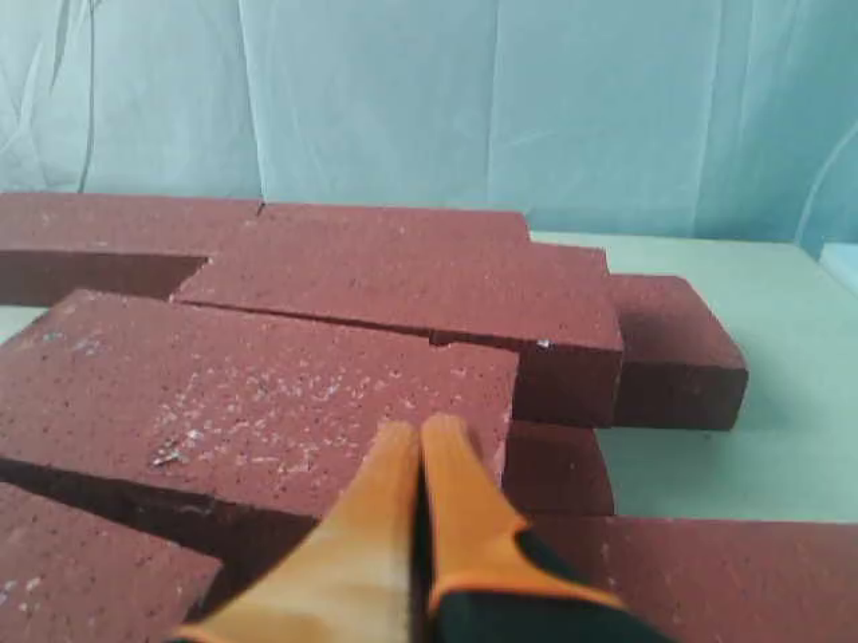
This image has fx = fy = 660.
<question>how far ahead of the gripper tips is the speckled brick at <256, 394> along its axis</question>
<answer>0.150 meters</answer>
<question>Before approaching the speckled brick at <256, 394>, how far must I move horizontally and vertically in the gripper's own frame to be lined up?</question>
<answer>left: 0.071 meters; down: 0.068 meters</answer>
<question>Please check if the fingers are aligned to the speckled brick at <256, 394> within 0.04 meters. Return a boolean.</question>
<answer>false</answer>
